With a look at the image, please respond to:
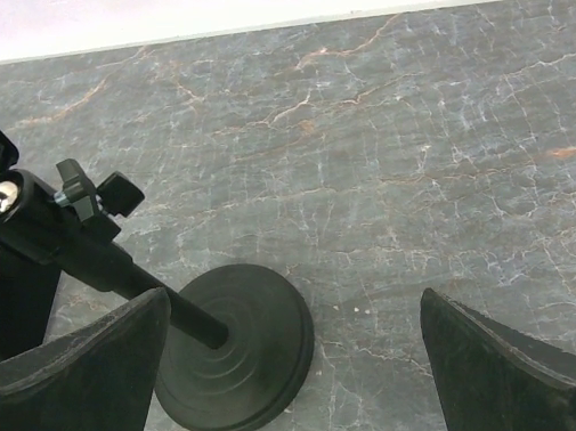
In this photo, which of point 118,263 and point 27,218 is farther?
point 118,263

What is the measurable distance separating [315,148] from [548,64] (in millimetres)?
183

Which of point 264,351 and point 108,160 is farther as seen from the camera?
point 108,160

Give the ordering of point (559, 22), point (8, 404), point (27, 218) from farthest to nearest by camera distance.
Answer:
point (559, 22) → point (27, 218) → point (8, 404)

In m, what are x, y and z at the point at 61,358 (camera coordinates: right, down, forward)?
(-0.046, 0.029, 0.090)

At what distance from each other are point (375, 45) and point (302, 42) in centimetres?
7.7

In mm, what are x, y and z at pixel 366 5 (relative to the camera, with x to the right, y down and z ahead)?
(78, -209, 450)

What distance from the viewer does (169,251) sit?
1.173ft

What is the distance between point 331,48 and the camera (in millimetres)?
425

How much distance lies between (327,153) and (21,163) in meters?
0.364

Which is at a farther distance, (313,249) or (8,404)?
(313,249)

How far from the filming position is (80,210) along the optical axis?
0.162 m

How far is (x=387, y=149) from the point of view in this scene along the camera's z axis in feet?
1.102

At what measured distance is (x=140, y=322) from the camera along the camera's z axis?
12.5cm

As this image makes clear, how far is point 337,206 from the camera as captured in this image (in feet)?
1.062

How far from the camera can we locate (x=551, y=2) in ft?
1.177

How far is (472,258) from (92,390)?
0.761ft

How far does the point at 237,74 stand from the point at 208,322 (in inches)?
10.97

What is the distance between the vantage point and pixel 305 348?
10.34 inches

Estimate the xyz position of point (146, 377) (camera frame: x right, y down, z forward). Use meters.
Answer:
(-0.041, 0.047, 0.127)

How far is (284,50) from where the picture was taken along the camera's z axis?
44.7cm

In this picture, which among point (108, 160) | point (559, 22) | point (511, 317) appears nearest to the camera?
point (511, 317)

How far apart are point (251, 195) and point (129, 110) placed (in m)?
0.214
